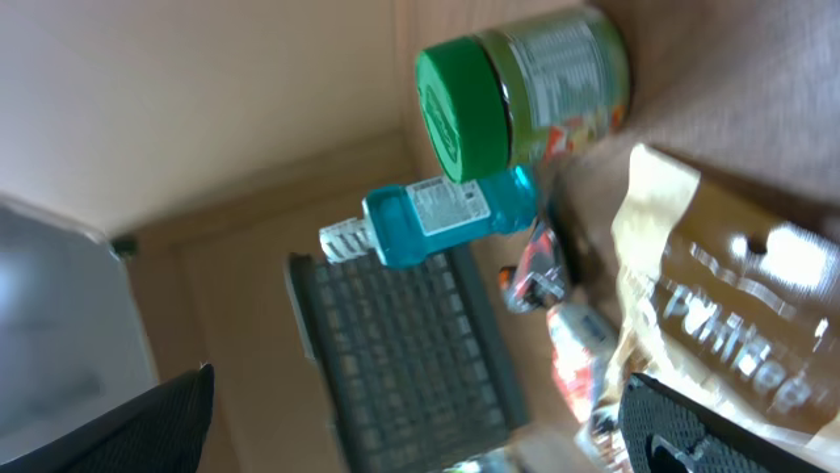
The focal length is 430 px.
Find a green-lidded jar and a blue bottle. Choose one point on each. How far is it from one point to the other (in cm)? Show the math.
Green-lidded jar: pixel (523, 84), depth ~ 17.5 cm
Blue bottle: pixel (436, 214), depth ~ 34.1 cm
Offset across the image ~ 5.4 cm
Depth offset = 34.1 - 17.5 = 16.6 cm
Straight-line distance = sqrt(offset across the image**2 + depth offset**2) = sqrt(5.4**2 + 16.6**2) = 17.5 cm
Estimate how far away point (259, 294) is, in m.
1.050
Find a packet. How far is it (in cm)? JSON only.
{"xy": [730, 275], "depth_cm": 15.9}
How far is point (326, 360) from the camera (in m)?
0.645
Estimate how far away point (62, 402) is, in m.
2.498
